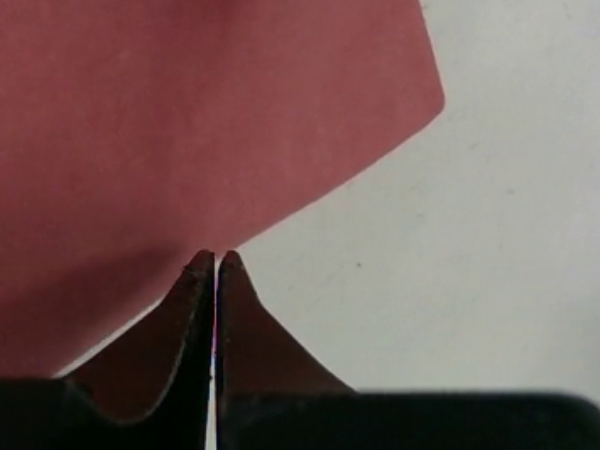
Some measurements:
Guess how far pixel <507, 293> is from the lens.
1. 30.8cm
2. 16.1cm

1

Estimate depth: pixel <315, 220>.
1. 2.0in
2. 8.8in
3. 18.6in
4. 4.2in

2

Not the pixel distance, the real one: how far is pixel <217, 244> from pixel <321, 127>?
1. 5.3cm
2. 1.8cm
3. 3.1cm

1

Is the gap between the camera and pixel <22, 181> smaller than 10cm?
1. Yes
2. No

2

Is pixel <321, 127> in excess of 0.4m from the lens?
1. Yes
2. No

2

